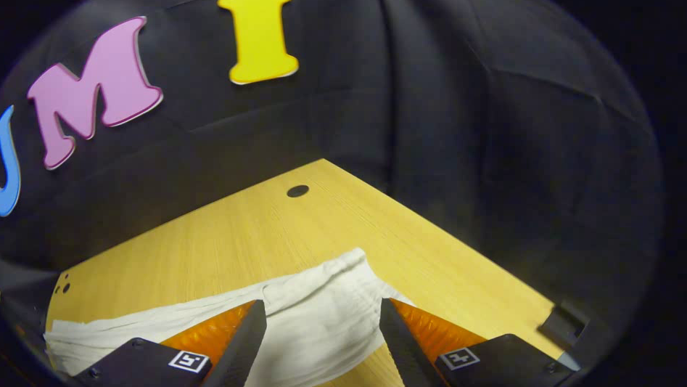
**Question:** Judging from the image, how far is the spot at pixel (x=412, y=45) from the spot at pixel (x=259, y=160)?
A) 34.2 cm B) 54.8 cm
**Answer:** B)

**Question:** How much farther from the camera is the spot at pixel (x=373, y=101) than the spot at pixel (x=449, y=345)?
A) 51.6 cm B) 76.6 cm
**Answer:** A)

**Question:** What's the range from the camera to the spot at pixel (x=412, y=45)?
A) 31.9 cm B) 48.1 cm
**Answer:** B)

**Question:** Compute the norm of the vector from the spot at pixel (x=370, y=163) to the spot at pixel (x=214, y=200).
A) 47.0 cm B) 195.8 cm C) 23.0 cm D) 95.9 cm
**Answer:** A)

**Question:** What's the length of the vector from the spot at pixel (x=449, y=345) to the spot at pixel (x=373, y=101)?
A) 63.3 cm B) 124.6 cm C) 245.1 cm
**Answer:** A)

